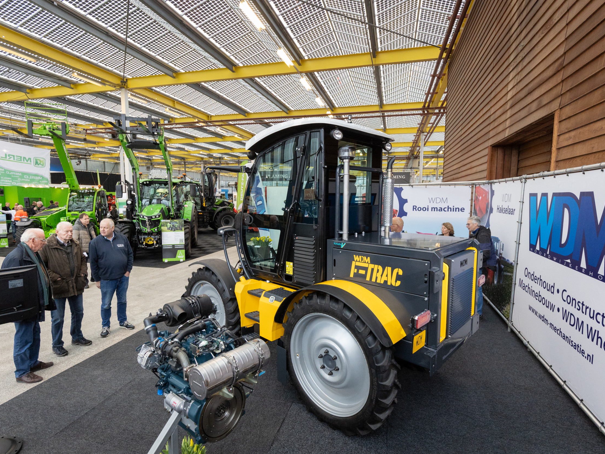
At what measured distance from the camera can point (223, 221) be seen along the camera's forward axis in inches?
600

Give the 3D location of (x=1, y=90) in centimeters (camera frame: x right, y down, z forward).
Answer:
(-961, -434, 997)

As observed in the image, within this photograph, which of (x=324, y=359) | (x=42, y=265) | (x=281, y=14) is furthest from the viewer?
(x=281, y=14)

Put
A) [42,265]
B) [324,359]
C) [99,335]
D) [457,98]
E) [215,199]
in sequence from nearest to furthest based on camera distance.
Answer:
[324,359], [42,265], [99,335], [457,98], [215,199]

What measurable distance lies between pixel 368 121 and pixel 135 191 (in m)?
9.60

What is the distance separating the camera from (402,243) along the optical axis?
253 centimetres

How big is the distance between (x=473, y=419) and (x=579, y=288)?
1.45 m

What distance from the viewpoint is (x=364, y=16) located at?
5.85 meters

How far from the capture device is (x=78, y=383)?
3038 millimetres

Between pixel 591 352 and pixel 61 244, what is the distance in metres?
5.28

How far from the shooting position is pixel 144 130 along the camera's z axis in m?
8.17

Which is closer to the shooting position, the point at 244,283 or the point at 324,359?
the point at 324,359

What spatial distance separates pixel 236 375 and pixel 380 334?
976 millimetres

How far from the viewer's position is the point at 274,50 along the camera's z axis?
7254 millimetres

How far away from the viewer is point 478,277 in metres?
3.01

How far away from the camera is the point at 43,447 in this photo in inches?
88.9

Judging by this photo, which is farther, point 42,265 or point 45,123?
point 45,123

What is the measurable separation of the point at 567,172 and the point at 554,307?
1.33 metres

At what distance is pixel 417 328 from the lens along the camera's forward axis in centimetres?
205

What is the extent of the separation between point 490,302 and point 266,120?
32.7 feet

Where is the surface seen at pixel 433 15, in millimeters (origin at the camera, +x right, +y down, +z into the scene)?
(2494, -4017, 5929)

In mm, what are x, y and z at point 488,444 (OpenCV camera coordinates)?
(1359, 1590, 2284)

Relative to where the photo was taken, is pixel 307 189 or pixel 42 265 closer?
pixel 307 189
